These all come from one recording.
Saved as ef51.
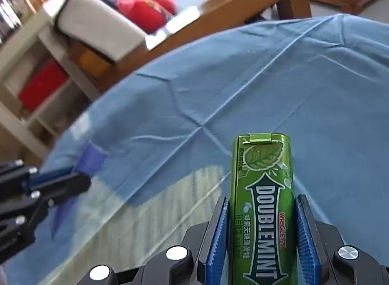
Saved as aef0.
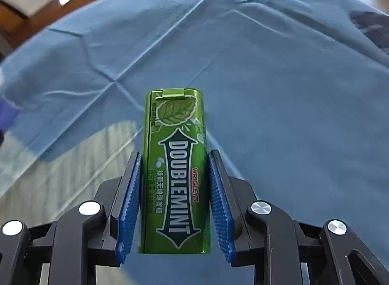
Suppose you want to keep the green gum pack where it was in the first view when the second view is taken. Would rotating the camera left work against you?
no
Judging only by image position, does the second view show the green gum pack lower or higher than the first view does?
higher
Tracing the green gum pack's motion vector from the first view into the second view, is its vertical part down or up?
up
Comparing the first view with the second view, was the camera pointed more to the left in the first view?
yes
